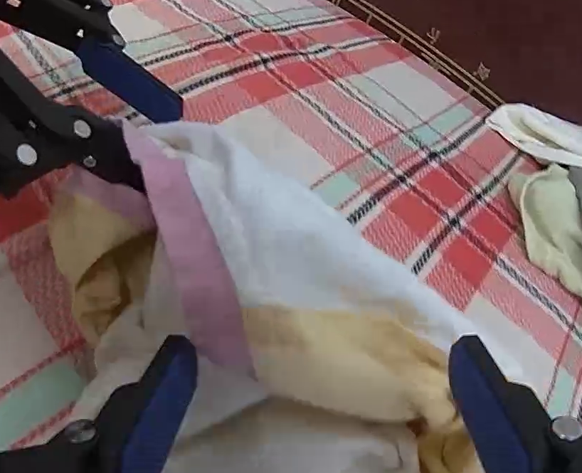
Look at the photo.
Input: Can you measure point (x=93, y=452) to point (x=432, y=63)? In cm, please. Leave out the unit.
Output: 52.0
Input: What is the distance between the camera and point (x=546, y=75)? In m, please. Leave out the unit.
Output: 0.396
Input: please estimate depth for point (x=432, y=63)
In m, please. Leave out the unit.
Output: 0.477
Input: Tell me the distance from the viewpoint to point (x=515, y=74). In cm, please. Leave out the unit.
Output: 41.9
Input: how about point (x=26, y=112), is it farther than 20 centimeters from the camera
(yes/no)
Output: No.
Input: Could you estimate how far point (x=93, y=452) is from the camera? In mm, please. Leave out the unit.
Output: 66
